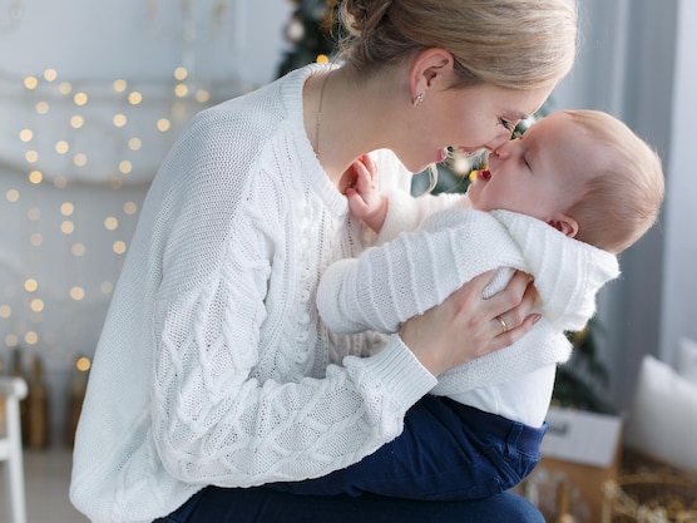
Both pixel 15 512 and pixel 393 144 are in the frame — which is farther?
pixel 15 512

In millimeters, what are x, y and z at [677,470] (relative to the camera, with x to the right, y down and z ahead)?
(1004, 639, 3229)

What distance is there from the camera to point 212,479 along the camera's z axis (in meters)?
1.43

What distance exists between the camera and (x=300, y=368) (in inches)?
60.4

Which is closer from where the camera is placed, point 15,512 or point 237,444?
point 237,444

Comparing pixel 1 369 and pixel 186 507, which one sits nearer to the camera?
pixel 186 507

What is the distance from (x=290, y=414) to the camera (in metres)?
1.40

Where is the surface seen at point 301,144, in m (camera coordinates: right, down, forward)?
(-0.07, -0.17, 1.51)

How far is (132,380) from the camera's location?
1.51m

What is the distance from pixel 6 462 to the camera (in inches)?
120

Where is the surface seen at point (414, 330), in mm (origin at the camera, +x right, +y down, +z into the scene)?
(88, 93, 1428)

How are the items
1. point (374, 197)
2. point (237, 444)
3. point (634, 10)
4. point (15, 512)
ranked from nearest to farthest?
point (237, 444) → point (374, 197) → point (15, 512) → point (634, 10)

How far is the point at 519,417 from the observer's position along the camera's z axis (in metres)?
1.50

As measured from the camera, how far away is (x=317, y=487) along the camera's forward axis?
148 centimetres

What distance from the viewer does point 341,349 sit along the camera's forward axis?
159cm

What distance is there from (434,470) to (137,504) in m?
0.41

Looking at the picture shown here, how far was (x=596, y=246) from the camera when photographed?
1.55m

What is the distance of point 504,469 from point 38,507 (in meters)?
2.56

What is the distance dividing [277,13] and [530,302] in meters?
3.12

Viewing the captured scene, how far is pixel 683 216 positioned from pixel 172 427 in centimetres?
269

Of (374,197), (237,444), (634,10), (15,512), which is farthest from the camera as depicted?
(634,10)

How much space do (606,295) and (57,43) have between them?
240cm

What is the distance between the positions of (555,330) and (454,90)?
1.22ft
